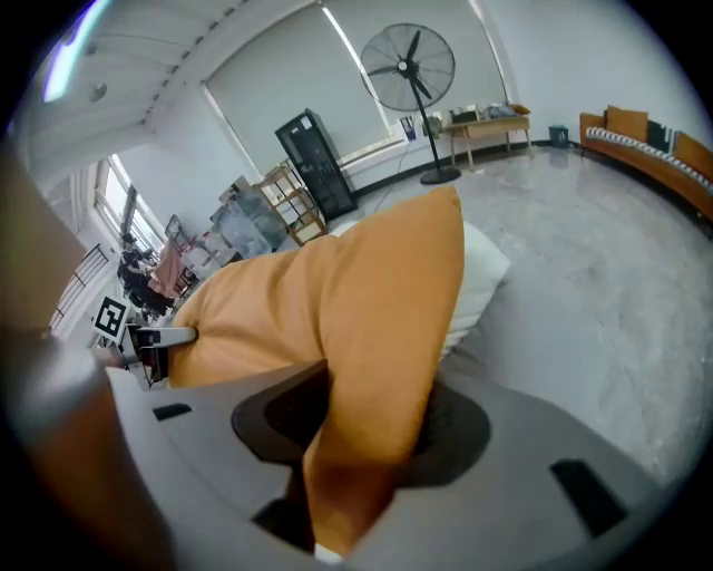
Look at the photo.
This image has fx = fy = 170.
Input: Depth estimate for the surface at 338,151, please.
Output: 179 centimetres
Input: Give the depth of the surface at 353,143 relative to the camera.
Output: 173 centimetres
Input: What's the length of the vector from the surface at 413,172 to the surface at 482,243?
Output: 206 centimetres
Input: How far off is the surface at 413,172 from whoever took this picture?
Output: 179 centimetres
Input: Okay, the surface at 482,243 versus the surface at 488,151: which one's closer to the camera?
Output: the surface at 482,243
